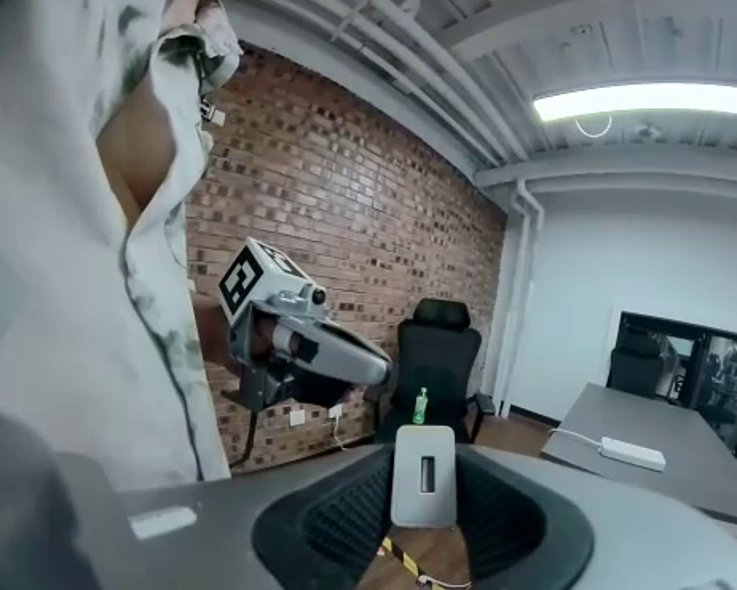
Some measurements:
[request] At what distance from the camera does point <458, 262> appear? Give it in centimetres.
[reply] 198.8 cm
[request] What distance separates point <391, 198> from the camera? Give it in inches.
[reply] 60.8 in
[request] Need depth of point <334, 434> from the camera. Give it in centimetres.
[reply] 139.4 cm
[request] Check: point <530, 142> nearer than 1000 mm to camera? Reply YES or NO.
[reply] NO
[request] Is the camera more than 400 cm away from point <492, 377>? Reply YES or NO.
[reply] NO
